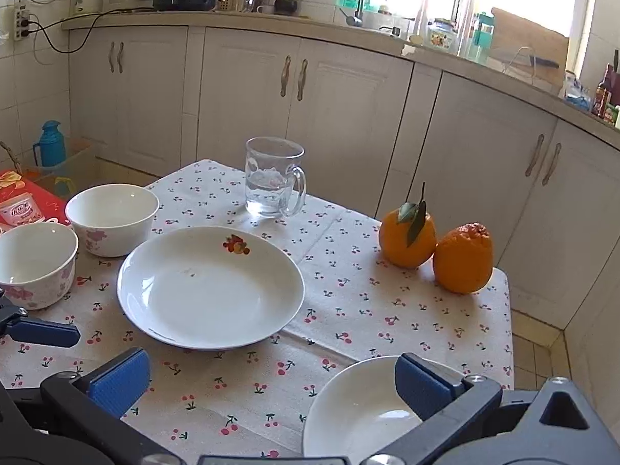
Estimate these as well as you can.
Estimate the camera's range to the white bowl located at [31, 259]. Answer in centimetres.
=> 35.7
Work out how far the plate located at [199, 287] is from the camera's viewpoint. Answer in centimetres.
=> 39.4
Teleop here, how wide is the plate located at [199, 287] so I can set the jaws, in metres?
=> 0.179
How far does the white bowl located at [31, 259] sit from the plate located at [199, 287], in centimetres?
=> 19.3
